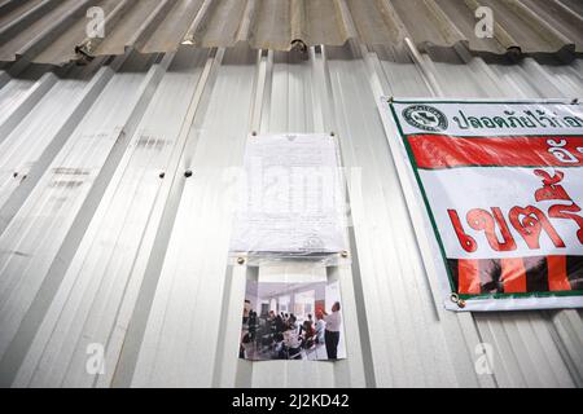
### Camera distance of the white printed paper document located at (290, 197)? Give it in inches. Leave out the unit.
27.5

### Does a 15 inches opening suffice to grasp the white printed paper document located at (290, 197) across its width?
Yes

